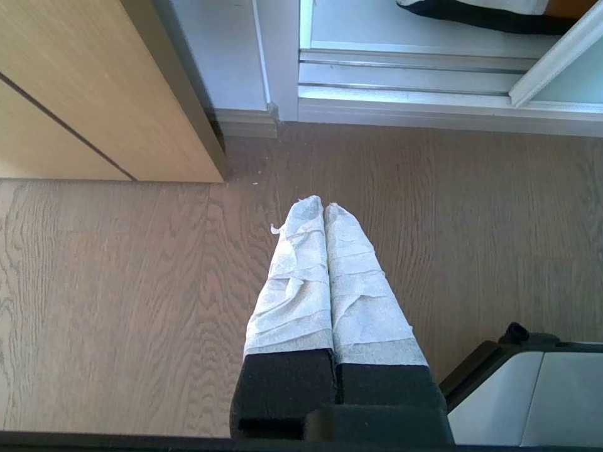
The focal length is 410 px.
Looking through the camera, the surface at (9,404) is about 0.64m away.
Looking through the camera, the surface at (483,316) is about 0.70m away.
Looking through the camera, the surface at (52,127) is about 0.49m away.
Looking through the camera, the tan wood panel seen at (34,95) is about 0.41m away.
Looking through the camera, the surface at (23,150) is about 0.57m away.
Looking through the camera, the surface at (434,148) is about 0.76m away.
